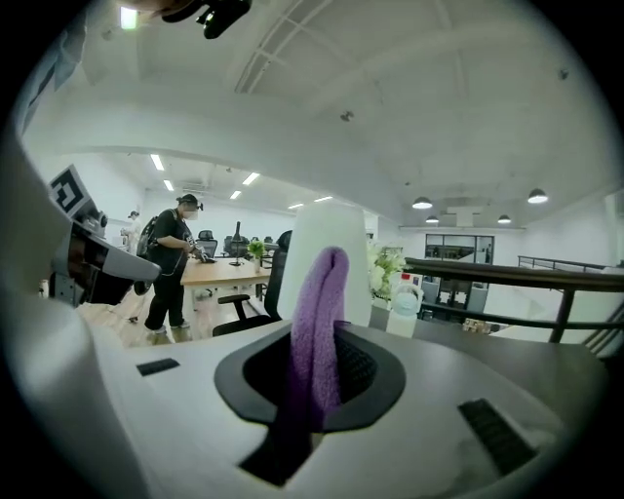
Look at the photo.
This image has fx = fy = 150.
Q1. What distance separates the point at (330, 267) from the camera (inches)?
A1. Approximately 4.1 inches.

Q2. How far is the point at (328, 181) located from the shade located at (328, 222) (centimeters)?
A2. Best guess: 308.1 centimeters.

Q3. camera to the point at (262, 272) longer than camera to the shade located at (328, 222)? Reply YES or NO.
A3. YES

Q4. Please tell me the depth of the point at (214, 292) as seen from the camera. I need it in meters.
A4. I'd say 2.445 meters.

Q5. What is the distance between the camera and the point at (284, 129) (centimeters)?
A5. Depth: 210.0 centimeters.

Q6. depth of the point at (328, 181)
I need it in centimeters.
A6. It's about 296.1 centimeters away.

